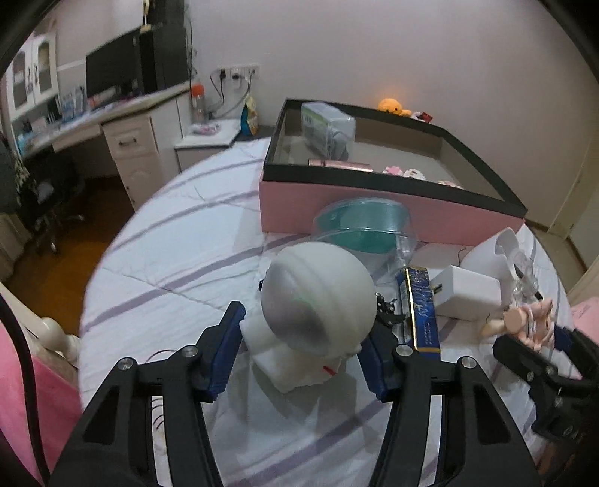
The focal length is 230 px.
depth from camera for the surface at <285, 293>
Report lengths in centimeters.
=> 7.4 centimetres.
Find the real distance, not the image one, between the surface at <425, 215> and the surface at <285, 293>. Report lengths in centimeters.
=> 13.9 centimetres.
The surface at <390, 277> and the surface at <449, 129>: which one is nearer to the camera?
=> The surface at <390, 277>.
